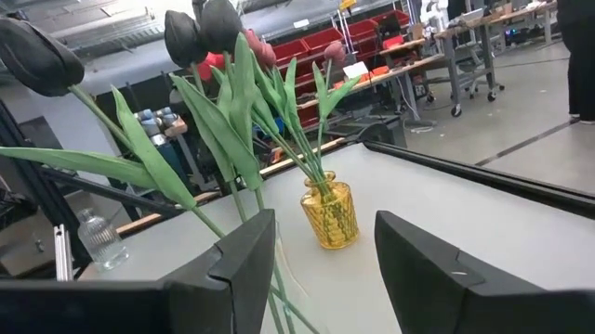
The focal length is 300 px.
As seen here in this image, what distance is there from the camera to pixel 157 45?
4354mm

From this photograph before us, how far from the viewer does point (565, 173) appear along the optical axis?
184.1cm

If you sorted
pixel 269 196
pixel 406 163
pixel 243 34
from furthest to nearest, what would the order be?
pixel 269 196
pixel 406 163
pixel 243 34

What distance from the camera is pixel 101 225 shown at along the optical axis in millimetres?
604

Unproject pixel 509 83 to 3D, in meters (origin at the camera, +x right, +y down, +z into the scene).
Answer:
(2.899, -1.166, 4.083)

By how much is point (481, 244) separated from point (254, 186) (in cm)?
26.3

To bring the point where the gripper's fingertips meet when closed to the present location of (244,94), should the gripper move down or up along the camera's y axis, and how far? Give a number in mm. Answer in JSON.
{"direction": "up", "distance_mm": 76}

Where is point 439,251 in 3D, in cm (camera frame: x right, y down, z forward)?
(3.4, 2.0, 7.2)

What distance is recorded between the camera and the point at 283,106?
41.0 centimetres

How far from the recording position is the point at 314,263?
39.8cm

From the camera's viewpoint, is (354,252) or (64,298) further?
(354,252)

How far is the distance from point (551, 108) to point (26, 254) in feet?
18.82

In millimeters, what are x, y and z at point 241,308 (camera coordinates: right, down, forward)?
(-12, 30, 64)

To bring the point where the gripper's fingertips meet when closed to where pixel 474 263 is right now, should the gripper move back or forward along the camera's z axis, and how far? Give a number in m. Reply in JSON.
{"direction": "back", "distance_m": 0.042}

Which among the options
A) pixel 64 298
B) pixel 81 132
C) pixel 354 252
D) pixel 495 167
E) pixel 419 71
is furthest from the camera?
pixel 81 132

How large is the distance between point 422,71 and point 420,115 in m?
0.61

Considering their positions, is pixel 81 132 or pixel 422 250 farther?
pixel 81 132

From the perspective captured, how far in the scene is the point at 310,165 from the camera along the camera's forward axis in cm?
41.9

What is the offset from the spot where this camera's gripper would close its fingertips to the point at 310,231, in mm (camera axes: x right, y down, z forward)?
(8, 83, 372)

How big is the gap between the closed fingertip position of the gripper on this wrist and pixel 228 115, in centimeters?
16.1

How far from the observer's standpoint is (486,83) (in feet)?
13.21

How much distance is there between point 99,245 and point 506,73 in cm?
561.5

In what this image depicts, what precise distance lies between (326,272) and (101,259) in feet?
1.62

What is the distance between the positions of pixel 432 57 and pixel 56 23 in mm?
4555

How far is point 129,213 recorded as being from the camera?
265.2 centimetres

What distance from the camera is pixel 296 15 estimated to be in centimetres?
457.8

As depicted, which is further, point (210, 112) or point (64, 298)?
point (210, 112)
